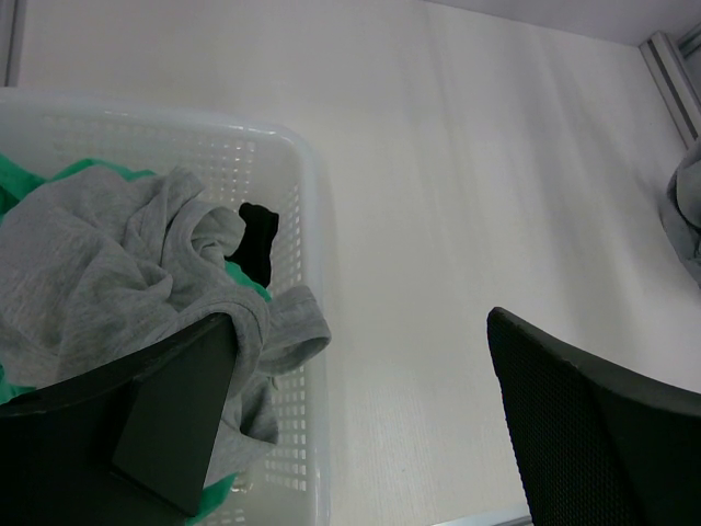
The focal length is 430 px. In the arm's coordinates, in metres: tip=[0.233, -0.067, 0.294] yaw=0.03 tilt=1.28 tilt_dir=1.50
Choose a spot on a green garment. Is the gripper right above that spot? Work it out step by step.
Green garment: at (18, 181)
Where the gripper would land: (272, 388)
Error right in the image ~ -0.205 m
Error up in the image ~ 0.136 m
Image right, in the arm's axes = (cos(yaw), sin(yaw)) = (cos(0.03), sin(0.03)) = (1.000, 0.030)
Image up, in the arm's axes = (-sin(yaw), cos(yaw)) = (-0.030, 1.000)
Move = error right * image right + error up * image up = -0.205 * (1.000, 0.030) + 0.136 * (-0.030, 1.000) = (-0.209, 0.130) m
Target = tip + move = (0.233, -0.067) + (-0.209, 0.130) = (0.024, 0.063) m
Length of the move = sqrt((-0.209)**2 + 0.130**2) = 0.246 m
Lined up (within 0.02 m)? 0.246 >= 0.02, so no
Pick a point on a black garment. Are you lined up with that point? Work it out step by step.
Black garment: at (252, 256)
Where the gripper would land: (272, 388)
Error right in the image ~ -0.028 m
Error up in the image ~ 0.114 m
Image right, in the arm's axes = (cos(yaw), sin(yaw)) = (cos(0.03), sin(0.03)) = (1.000, 0.030)
Image up, in the arm's axes = (-sin(yaw), cos(yaw)) = (-0.030, 1.000)
Move = error right * image right + error up * image up = -0.028 * (1.000, 0.030) + 0.114 * (-0.030, 1.000) = (-0.031, 0.113) m
Target = tip + move = (0.233, -0.067) + (-0.031, 0.113) = (0.202, 0.046) m
Length of the move = sqrt((-0.031)**2 + 0.113**2) = 0.117 m
Lined up (within 0.02 m)? 0.117 >= 0.02, so no
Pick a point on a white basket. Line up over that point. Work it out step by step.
White basket: at (246, 161)
Where the gripper would land: (272, 388)
Error right in the image ~ -0.043 m
Error up in the image ~ 0.196 m
Image right, in the arm's axes = (cos(yaw), sin(yaw)) = (cos(0.03), sin(0.03)) = (1.000, 0.030)
Image up, in the arm's axes = (-sin(yaw), cos(yaw)) = (-0.030, 1.000)
Move = error right * image right + error up * image up = -0.043 * (1.000, 0.030) + 0.196 * (-0.030, 1.000) = (-0.049, 0.195) m
Target = tip + move = (0.233, -0.067) + (-0.049, 0.195) = (0.184, 0.128) m
Length of the move = sqrt((-0.049)**2 + 0.195**2) = 0.201 m
Lined up to begin with (within 0.02 m)? 0.201 >= 0.02, so no
